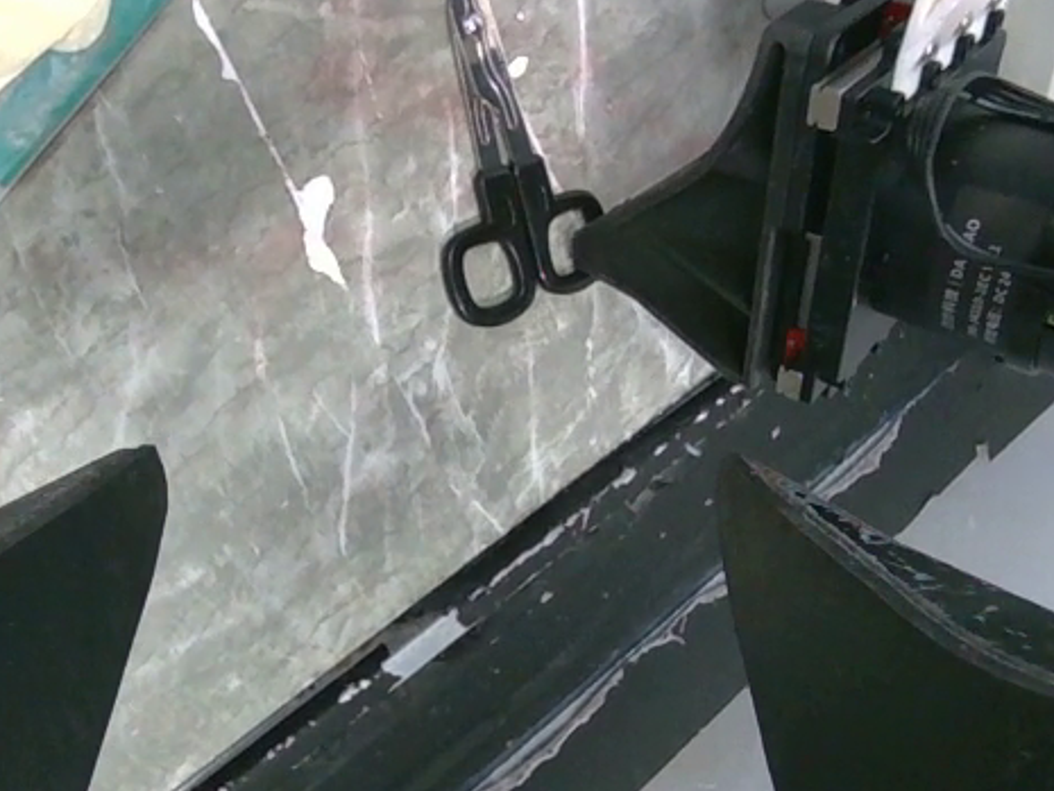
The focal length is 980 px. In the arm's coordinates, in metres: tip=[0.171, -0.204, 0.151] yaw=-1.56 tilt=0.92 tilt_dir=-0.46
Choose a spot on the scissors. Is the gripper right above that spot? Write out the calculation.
Scissors: pixel (522, 207)
Where the gripper would land: (189, 377)
Offset right in the picture ≈ 0.106 m
Offset up in the picture ≈ 0.050 m
Picture right, in the arm's axes = (cos(yaw), sin(yaw)) = (cos(-1.56), sin(-1.56)) = (0.011, -1.000)
Picture up, in the arm's axes = (-sin(yaw), cos(yaw)) = (1.000, 0.011)
Move = offset right × picture right + offset up × picture up = 0.106 × (0.011, -1.000) + 0.050 × (1.000, 0.011) = (0.051, -0.105) m
Goal = tip + move = (0.171, -0.204) + (0.051, -0.105) = (0.222, -0.309) m
Length of the move = √(0.051² + (-0.105)²) = 0.117 m
Lined up (within 0.02 m)? 0.117 ≥ 0.02, so no
